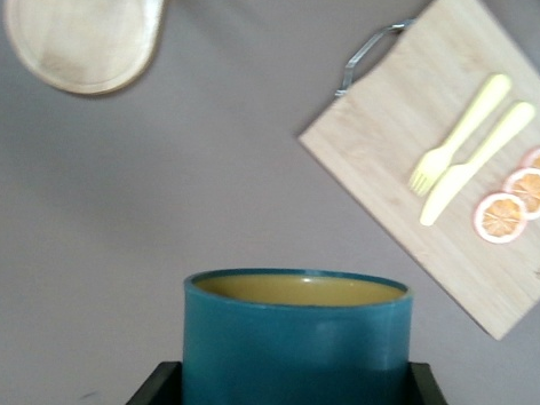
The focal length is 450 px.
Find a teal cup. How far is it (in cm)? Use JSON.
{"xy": [296, 354], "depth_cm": 11.0}
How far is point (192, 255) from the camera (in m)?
0.475
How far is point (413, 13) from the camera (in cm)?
47.4
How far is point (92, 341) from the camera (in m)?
0.472
